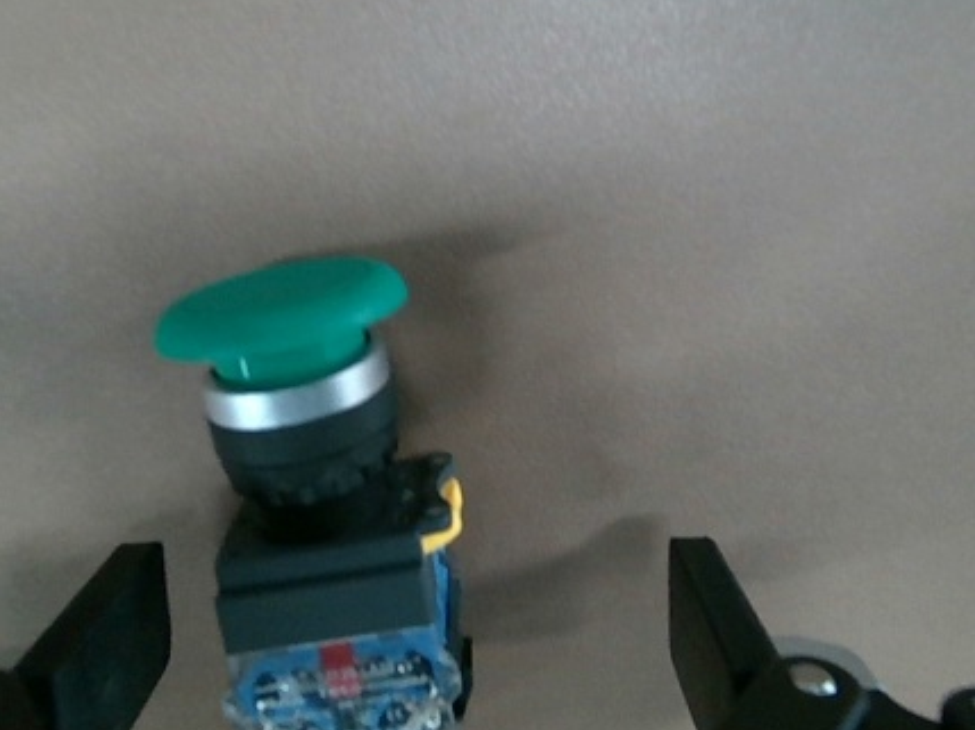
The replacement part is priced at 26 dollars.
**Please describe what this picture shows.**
The picture shows a push button with a green mushroom-shaped cap, a silver ring and a black and blue body on a plain greyish-brown surface, with black gripper fingers at the lower left and lower right.

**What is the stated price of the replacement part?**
26 dollars.

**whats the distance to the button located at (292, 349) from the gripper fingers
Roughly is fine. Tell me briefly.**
About 2 in from the button located at (292, 349).

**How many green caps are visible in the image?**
One green cap.

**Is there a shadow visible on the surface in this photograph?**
Yes, shadows are visible on the surface.

